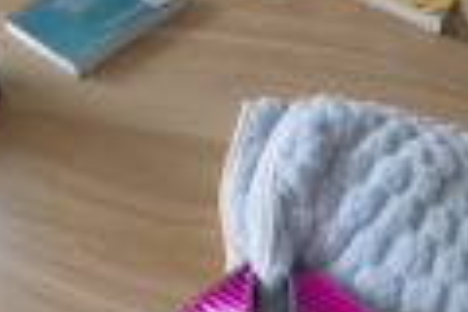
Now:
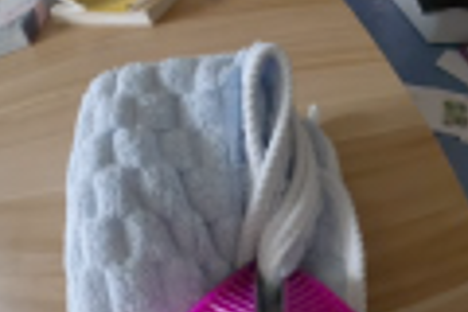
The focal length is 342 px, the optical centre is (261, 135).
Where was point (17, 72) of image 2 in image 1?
[278, 11]
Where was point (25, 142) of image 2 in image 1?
[338, 96]
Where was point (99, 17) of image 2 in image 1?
out of view
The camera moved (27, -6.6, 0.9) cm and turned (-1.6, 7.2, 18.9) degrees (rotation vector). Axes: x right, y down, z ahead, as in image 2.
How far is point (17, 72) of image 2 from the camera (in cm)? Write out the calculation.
Match in image 1: (278, 11)
Lens distortion: too large to triangulate
Estimated depth ≈ 39.2 cm
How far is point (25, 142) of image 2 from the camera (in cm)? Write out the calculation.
Match in image 1: (338, 96)
Lens distortion: too large to triangulate
Estimated depth ≈ 30.2 cm
